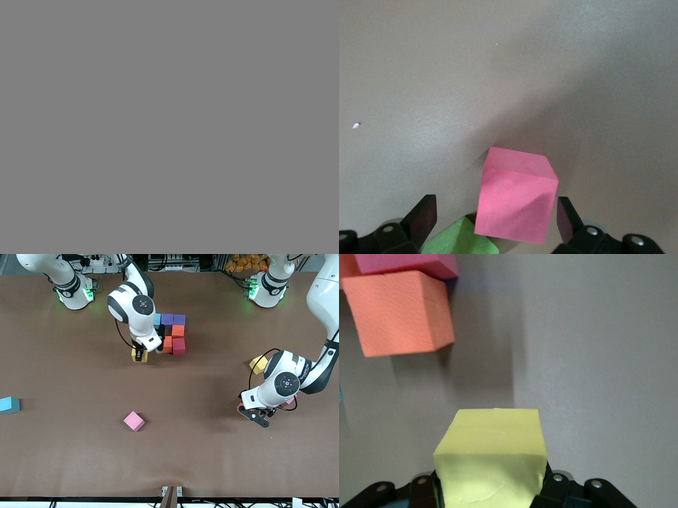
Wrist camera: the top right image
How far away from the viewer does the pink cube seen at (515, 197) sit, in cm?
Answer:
Approx. 16.4 cm
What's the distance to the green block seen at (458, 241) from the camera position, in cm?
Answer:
Approx. 19.8 cm
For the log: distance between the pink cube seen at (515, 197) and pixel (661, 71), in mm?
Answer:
Approx. 186 mm
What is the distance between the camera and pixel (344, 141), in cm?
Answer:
Approx. 21.9 cm
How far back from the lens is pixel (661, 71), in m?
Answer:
Approx. 0.200 m
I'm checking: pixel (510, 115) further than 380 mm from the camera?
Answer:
No
